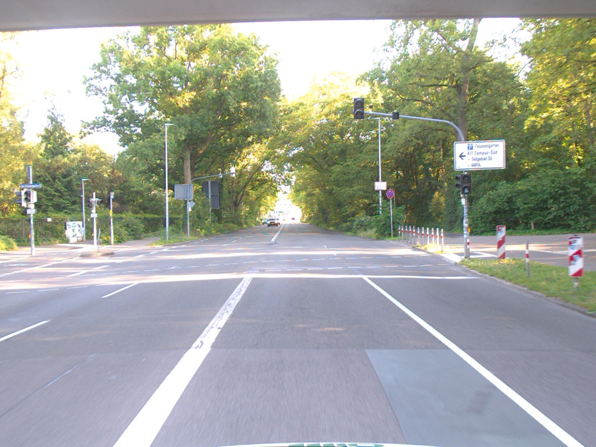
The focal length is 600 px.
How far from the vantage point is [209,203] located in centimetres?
6374

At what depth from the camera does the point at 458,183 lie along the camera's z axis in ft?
151

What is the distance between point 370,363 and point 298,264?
1360 cm

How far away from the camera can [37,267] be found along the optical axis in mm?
24367

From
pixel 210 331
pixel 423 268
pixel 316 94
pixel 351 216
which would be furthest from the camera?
pixel 316 94

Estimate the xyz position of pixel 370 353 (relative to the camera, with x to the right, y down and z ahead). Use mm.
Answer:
(829, 1415, 6859)

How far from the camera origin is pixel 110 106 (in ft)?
175

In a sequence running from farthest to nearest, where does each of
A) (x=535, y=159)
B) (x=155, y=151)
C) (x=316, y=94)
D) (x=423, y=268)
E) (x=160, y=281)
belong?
(x=316, y=94) → (x=155, y=151) → (x=535, y=159) → (x=423, y=268) → (x=160, y=281)

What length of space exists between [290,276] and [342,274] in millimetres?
1590

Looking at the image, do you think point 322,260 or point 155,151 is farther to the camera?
point 155,151

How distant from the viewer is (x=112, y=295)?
13.5 metres

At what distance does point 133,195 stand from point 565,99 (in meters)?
60.3

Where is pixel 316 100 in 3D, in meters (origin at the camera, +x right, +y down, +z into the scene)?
(2.15, -13.76, 70.44)

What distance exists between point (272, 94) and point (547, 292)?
4055 centimetres

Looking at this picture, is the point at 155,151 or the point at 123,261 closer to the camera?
the point at 123,261

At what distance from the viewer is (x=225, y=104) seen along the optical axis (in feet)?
167

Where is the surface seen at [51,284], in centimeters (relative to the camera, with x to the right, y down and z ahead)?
(-695, 165, 1709)

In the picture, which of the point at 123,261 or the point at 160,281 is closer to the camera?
the point at 160,281

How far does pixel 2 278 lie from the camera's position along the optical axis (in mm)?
19876

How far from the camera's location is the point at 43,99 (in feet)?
153

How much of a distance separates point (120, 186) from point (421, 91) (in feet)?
139

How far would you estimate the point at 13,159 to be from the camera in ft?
121

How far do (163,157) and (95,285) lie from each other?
108ft
